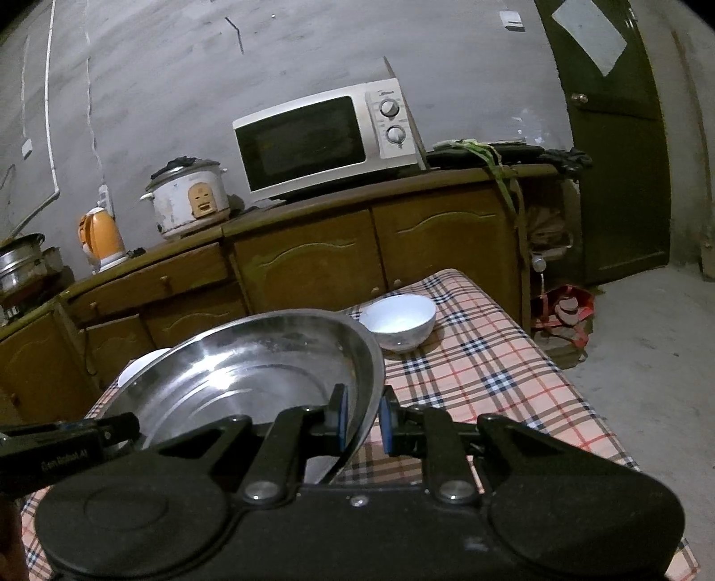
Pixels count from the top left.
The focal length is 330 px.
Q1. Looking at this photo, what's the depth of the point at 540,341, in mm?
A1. That's 1014 mm.

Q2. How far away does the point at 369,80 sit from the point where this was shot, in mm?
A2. Approximately 1055 mm.

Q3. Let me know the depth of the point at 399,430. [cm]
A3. Close to 9.3 cm.

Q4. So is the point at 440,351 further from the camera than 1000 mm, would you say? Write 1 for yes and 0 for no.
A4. 0

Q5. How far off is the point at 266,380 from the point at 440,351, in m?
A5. About 0.373 m apart.

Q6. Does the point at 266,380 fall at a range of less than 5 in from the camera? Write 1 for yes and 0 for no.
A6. 0

